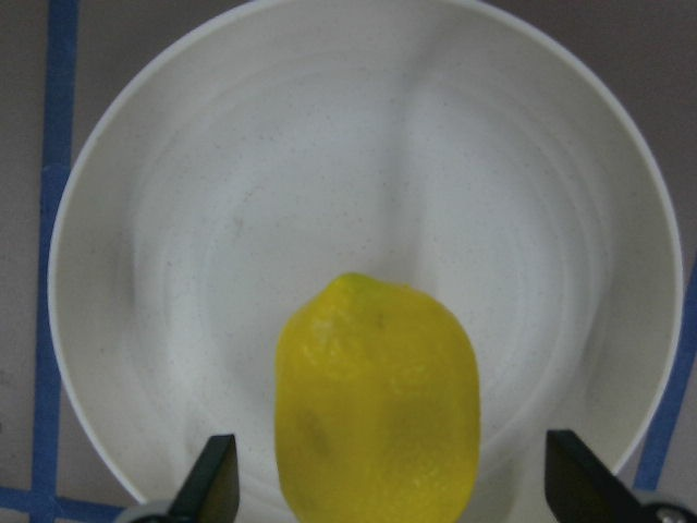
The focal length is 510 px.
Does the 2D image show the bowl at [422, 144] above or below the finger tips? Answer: above
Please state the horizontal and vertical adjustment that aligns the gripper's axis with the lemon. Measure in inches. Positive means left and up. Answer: [0.2, 1.2]
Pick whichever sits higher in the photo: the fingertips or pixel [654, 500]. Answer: the fingertips
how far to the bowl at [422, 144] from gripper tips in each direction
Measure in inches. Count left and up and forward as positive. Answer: [-0.5, 3.8, 0.8]
